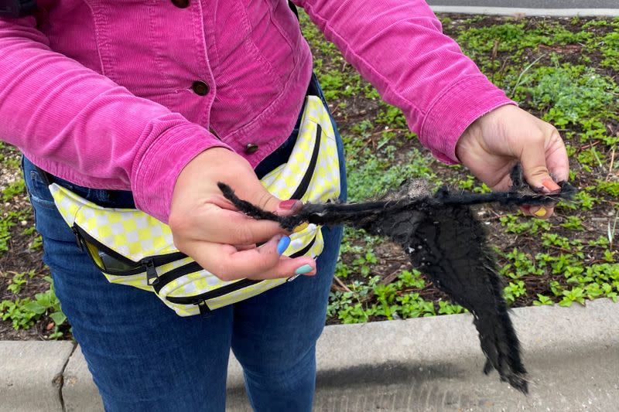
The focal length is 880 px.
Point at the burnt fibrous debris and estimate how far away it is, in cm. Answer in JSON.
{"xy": [439, 249], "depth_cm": 105.0}
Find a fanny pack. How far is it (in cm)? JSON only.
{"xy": [175, 270], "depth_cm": 107.7}
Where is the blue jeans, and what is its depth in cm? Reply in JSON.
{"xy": [183, 345], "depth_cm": 113.8}
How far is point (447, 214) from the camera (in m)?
1.02
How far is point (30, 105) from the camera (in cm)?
94.5
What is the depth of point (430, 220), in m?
1.03
